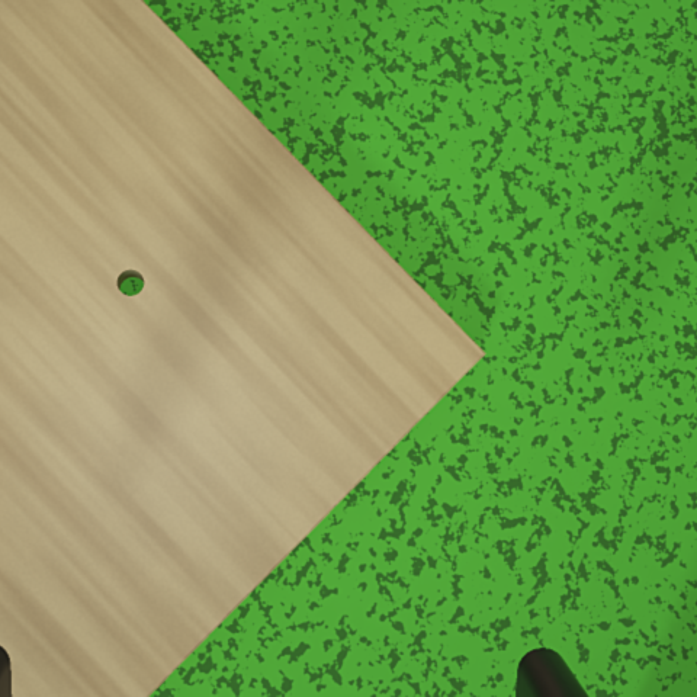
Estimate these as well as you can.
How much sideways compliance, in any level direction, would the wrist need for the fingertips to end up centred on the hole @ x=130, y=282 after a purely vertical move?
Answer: ~9.3 cm
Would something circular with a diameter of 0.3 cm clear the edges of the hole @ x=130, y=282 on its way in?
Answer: yes
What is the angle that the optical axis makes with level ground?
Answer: ~76°
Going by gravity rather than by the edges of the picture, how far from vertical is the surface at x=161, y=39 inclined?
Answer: ~90°
